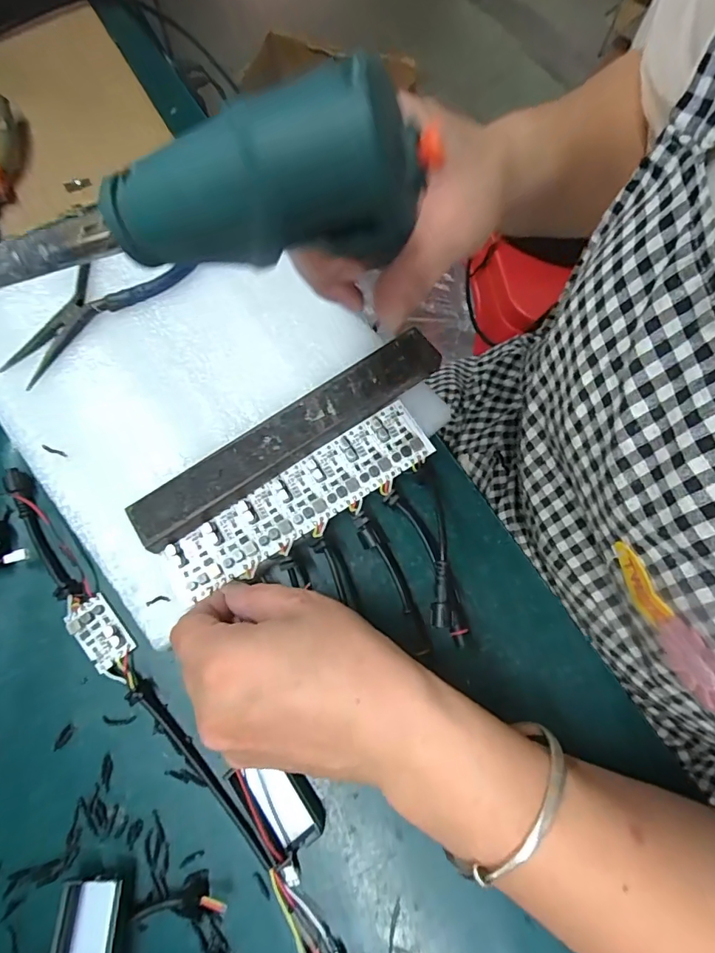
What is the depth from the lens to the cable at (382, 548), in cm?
27.9
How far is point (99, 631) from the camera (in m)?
0.269
